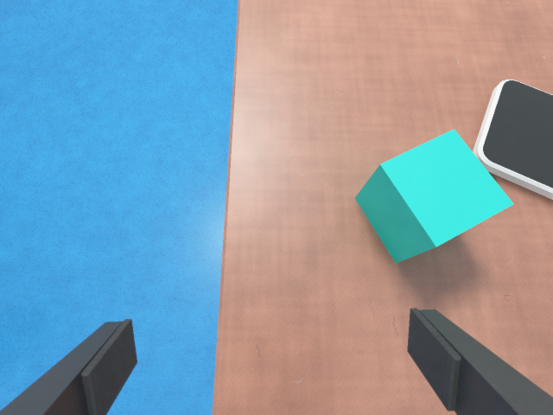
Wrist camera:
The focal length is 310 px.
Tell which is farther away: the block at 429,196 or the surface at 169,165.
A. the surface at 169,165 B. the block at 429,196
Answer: A
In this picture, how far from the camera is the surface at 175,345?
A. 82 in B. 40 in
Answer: B
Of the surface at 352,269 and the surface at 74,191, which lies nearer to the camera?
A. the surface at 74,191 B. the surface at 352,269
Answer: B
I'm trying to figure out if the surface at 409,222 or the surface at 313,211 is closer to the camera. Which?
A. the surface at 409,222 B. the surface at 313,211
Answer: A
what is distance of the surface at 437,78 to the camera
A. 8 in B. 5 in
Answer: A
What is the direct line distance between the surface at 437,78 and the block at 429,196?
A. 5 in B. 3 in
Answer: A
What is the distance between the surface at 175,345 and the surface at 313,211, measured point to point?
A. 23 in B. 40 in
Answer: B
